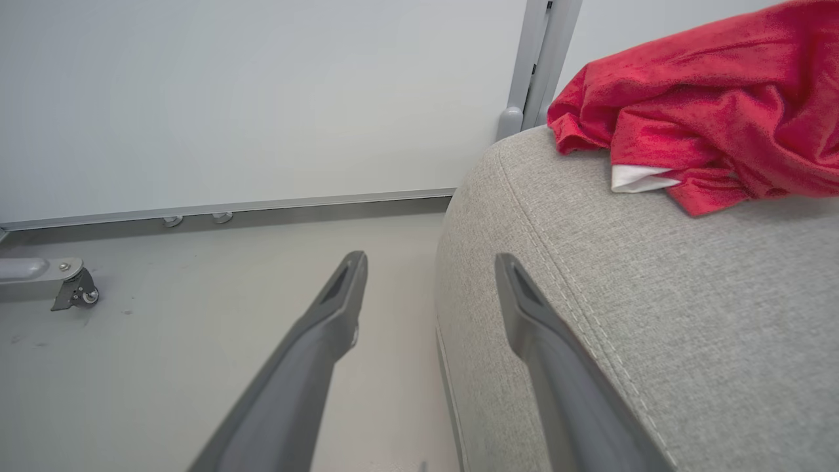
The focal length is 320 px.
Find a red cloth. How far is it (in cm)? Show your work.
Location: (709, 103)
Opposite edges: (688, 30), (714, 211)
Apparent size = sqrt((714 - 688)^2 + (211 - 30)^2) = 183 px
Real size ≈ 9.5 cm
Depth = focal length * real size / apparent size = 320 * 9.5 / 183 = 16.6 cm
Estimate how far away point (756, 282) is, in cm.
13.8
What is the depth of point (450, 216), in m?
0.311
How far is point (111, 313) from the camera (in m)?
0.521
